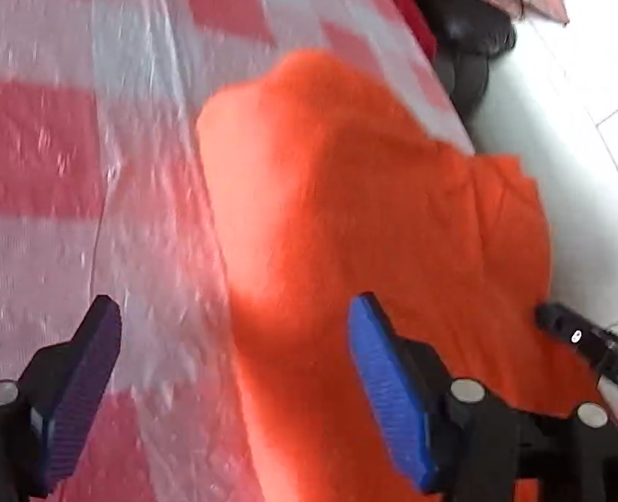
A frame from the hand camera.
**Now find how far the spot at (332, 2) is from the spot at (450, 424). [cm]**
approx 35.6 cm

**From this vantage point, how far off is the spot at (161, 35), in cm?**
Approximately 19.6 cm.

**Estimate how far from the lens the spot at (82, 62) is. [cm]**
16.1 cm, roughly.

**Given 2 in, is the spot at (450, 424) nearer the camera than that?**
Nope.

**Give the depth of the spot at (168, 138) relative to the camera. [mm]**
The depth is 178 mm.

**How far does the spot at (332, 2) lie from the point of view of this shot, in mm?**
The spot at (332, 2) sits about 342 mm away.

